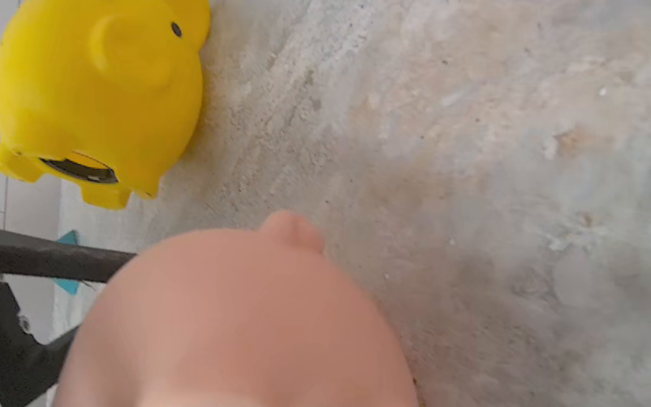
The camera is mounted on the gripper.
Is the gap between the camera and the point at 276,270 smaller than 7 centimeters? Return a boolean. False
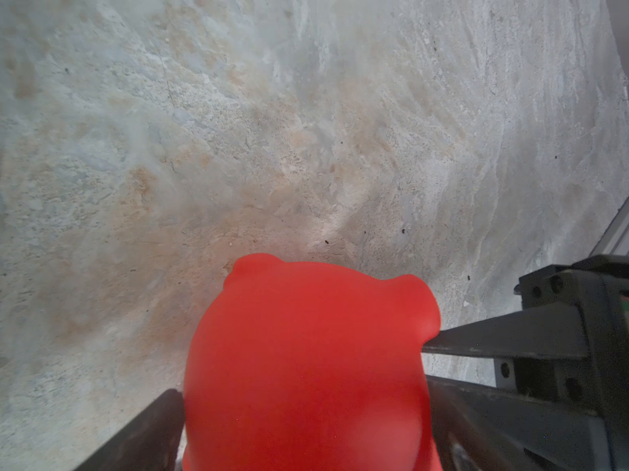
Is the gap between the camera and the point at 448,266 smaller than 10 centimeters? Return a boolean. False
